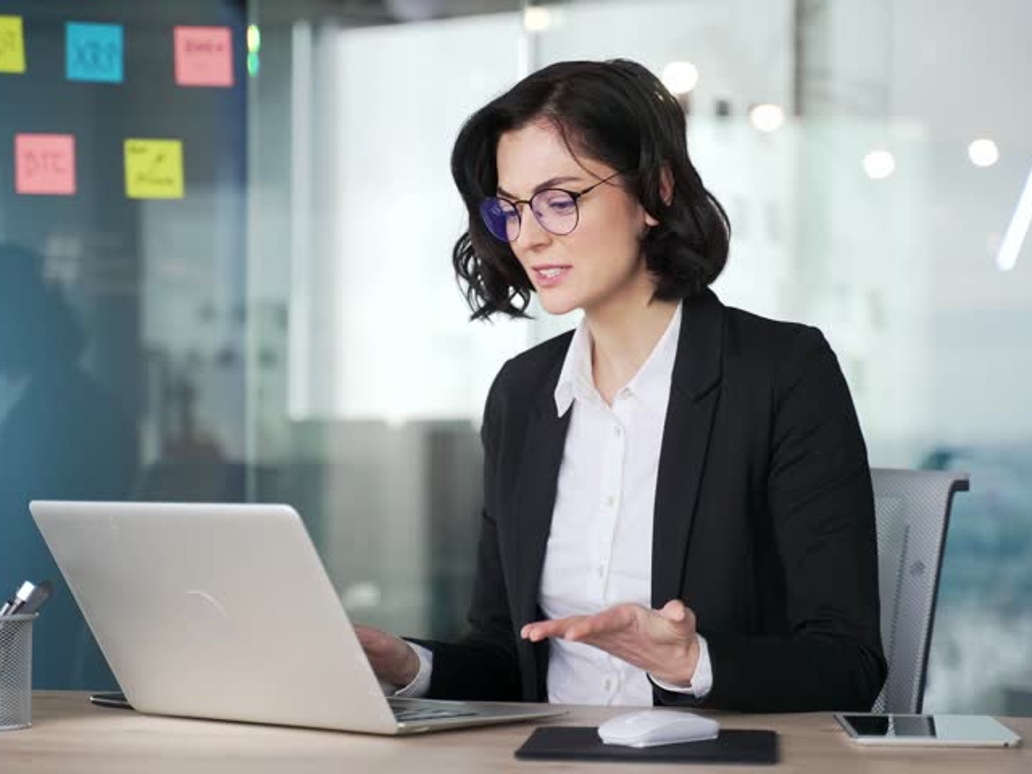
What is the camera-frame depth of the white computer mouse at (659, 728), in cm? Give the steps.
Edge pixels: (598, 734), (718, 722)
True span parallel to the image plane ≈ 9.9 cm
Apparent span = √((718 - 598)² + (734 - 722)²) = 121 px
Focal length ≈ 1730 px
Depth = focal length × true span / apparent span = 1730 × 9.9 / 121 = 141.5 cm
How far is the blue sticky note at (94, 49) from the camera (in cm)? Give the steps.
Edge pixels: (94, 22), (94, 83)
True span parallel to the image plane ≈ 13.0 cm
Apparent span = 83 - 22 = 61 px
Depth = focal length × true span / apparent span = 1730 × 13.0 / 61 = 368.7 cm
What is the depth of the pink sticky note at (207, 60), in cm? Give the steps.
Edge pixels: (203, 26), (203, 87)
True span parallel to the image plane ≈ 13.1 cm
Apparent span = 87 - 26 = 61 px
Depth = focal length × true span / apparent span = 1730 × 13.1 / 61 = 371.5 cm
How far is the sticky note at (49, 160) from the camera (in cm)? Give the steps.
Edge pixels: (14, 164), (76, 164)
True span parallel to the image plane ≈ 13.3 cm
Apparent span = 76 - 14 = 62 px
Depth = focal length × true span / apparent span = 1730 × 13.3 / 62 = 371.1 cm
